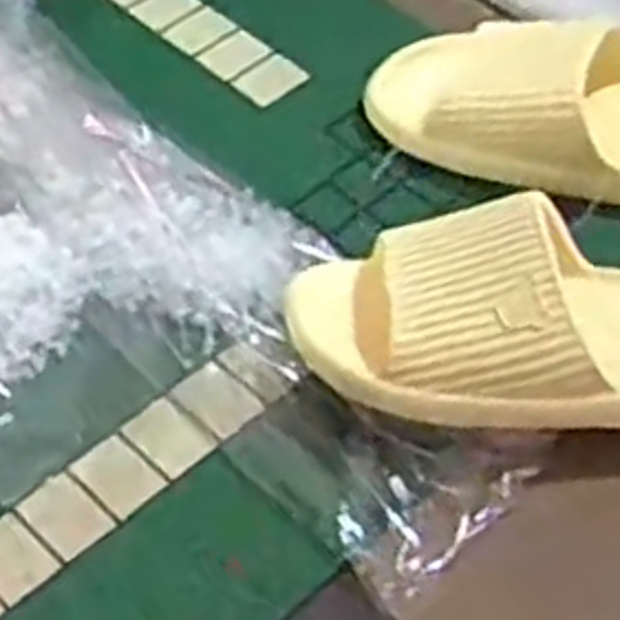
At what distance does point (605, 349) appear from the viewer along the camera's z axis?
1.976 ft

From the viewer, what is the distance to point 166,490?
0.614 meters

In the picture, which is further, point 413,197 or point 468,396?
point 413,197

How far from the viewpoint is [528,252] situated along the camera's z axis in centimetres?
60.8

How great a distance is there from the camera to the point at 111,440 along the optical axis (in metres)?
0.630

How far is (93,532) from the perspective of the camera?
59.3cm

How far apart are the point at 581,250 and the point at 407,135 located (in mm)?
132

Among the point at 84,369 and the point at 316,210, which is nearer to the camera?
the point at 84,369

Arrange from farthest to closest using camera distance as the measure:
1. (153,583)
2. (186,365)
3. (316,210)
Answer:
(316,210) > (186,365) > (153,583)

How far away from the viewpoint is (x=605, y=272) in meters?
0.645

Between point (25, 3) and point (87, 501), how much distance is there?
32.3 centimetres

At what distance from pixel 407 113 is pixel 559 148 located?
88mm

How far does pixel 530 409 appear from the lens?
60.3 cm

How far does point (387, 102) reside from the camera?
747mm

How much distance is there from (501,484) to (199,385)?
0.150 metres

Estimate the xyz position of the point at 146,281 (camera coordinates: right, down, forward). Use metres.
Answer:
(-0.080, -0.014, 0.652)

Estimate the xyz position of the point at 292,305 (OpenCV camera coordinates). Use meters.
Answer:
(-0.008, -0.002, 0.627)

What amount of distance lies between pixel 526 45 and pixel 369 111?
93mm

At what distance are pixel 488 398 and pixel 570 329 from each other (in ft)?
0.154

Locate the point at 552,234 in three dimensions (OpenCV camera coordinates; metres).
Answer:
(0.111, -0.035, 0.625)

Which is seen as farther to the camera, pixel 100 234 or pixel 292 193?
pixel 292 193

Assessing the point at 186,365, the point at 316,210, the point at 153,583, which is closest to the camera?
the point at 153,583

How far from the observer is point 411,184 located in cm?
72.2
